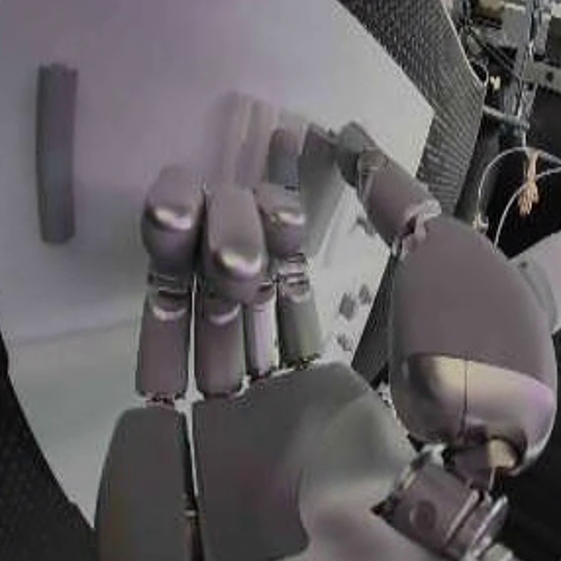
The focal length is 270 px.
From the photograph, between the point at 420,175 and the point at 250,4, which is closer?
the point at 250,4

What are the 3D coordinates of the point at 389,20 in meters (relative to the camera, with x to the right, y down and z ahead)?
(0.085, -0.169, 0.156)

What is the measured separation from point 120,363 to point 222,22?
0.510 feet

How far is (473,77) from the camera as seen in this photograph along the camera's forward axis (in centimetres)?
33.5

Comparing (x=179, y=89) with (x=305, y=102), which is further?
(x=305, y=102)

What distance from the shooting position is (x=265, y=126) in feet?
0.451

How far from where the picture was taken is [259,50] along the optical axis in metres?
0.114

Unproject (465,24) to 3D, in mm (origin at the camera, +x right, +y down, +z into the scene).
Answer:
(828, -910, 741)

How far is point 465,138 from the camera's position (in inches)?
16.34

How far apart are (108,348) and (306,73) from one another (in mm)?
172

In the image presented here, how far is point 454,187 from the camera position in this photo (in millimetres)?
471

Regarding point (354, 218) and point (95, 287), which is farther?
point (354, 218)

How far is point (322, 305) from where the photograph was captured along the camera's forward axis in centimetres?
26.8

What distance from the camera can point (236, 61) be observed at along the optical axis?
0.360 ft

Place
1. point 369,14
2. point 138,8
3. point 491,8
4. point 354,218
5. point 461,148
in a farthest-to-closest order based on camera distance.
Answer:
point 491,8 > point 461,148 > point 354,218 > point 369,14 > point 138,8

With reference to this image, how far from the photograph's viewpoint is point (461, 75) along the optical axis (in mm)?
294

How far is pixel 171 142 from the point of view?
0.111 meters

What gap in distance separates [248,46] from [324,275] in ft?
0.572

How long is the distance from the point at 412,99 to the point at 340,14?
140mm

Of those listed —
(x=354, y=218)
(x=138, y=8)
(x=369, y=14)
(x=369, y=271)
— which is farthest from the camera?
(x=369, y=271)

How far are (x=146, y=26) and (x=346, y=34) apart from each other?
0.419ft

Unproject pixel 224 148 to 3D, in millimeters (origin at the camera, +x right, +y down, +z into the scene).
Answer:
(-31, -54, 129)

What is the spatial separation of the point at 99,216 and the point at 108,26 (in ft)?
0.211
